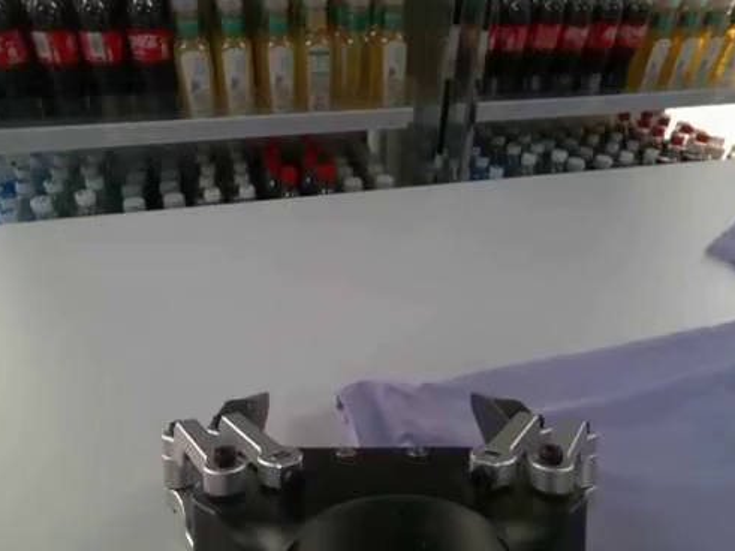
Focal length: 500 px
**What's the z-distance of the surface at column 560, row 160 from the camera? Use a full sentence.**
The depth of the surface at column 560, row 160 is 1158 millimetres.

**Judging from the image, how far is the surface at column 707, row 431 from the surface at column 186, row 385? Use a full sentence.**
A straight line from the surface at column 707, row 431 to the surface at column 186, row 385 would be 260 millimetres long.

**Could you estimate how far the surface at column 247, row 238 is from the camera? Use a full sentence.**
Looking through the camera, the surface at column 247, row 238 is about 372 millimetres away.

